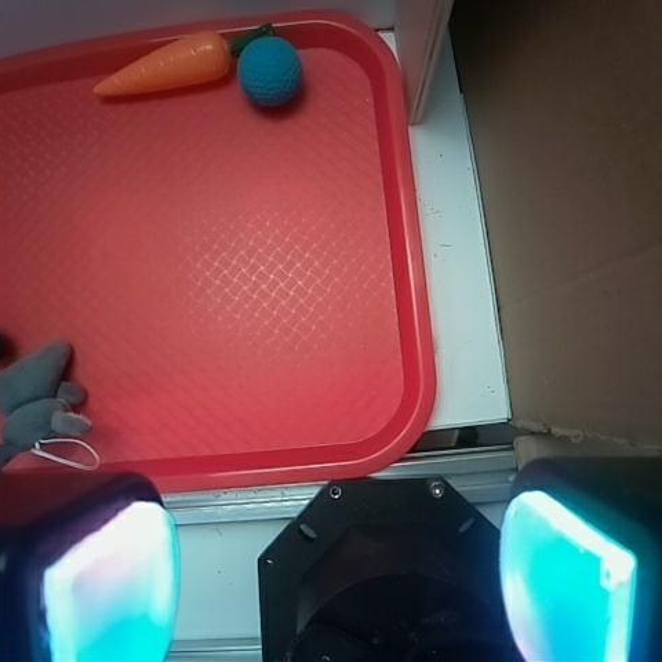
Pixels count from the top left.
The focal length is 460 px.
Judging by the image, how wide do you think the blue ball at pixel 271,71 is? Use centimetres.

I'd put it at 4.2 cm.

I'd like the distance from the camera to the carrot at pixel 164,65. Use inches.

Estimated at 11.3 in.

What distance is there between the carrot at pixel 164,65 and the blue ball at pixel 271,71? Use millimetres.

Looks like 74 mm.

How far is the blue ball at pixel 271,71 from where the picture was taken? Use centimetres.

About 27.4 cm from the camera.

